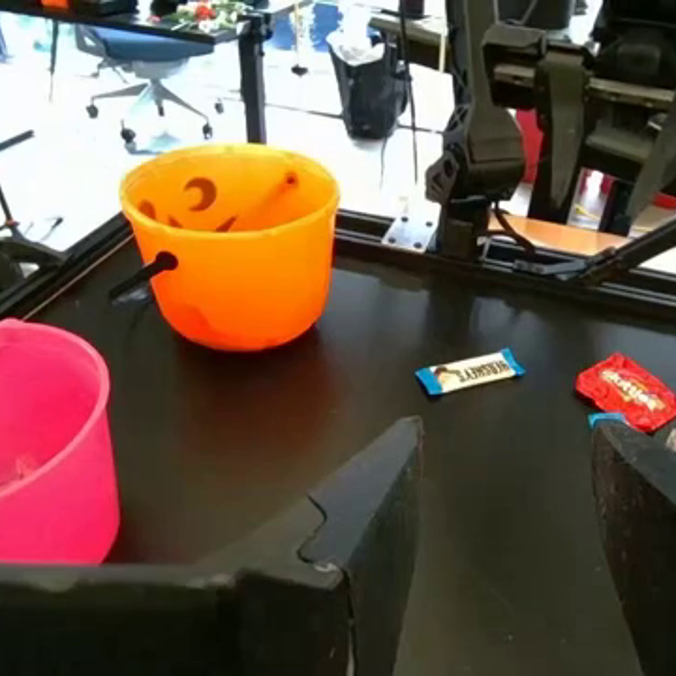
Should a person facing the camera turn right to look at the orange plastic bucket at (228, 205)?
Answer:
yes
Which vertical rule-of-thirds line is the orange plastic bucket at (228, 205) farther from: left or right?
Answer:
right
